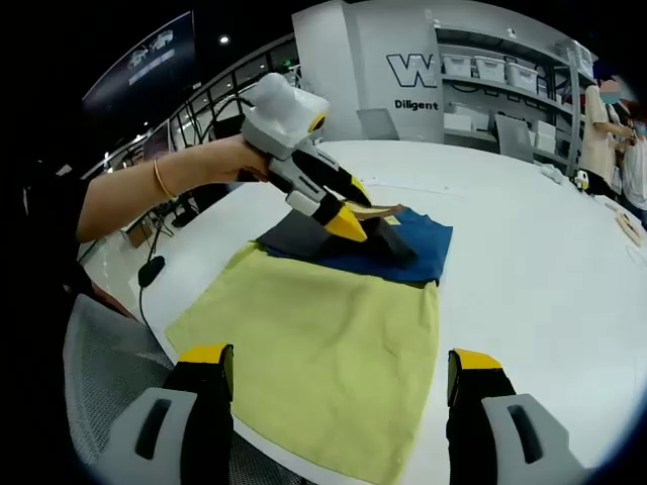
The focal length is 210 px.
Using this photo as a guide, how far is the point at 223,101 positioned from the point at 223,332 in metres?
5.186

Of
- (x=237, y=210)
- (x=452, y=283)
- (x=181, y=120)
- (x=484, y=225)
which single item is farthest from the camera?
(x=181, y=120)

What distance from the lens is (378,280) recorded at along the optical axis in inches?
11.09

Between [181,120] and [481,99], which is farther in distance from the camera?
[181,120]

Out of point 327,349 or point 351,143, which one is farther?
point 351,143

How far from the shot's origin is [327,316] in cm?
25.1

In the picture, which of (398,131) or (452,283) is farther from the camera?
(398,131)

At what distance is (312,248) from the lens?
352mm

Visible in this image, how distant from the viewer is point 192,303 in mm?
298

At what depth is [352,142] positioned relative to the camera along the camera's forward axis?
102.9 centimetres

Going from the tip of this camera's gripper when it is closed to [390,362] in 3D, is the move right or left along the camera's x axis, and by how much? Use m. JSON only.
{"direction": "right", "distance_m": 0.045}

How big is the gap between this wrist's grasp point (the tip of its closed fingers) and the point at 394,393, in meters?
0.098

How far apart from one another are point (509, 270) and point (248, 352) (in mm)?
383

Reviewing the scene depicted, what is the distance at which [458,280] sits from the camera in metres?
0.256

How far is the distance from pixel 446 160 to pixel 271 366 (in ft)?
2.645

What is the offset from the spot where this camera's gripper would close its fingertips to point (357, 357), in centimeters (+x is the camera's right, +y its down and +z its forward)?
(1.2, 5.4, 7.7)

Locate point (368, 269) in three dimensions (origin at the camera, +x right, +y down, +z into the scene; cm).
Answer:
(4.6, 2.3, 29.7)

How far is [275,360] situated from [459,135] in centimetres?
223.3

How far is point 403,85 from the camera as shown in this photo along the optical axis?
6.124 ft

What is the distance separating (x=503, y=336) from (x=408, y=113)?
8.906ft

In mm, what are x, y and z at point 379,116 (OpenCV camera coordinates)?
(445, -1378, 1802)

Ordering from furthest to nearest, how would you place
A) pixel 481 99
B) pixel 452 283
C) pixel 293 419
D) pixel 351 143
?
pixel 481 99 > pixel 351 143 > pixel 452 283 > pixel 293 419

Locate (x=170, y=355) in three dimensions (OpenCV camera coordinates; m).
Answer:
(-0.247, 0.153, 0.219)

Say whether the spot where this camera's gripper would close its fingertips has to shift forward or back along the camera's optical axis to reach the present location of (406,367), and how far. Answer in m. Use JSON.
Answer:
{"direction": "forward", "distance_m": 0.056}

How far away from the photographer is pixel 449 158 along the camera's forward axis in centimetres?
67.5

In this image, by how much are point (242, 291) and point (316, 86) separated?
2.698 metres

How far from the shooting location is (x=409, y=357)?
0.630 ft
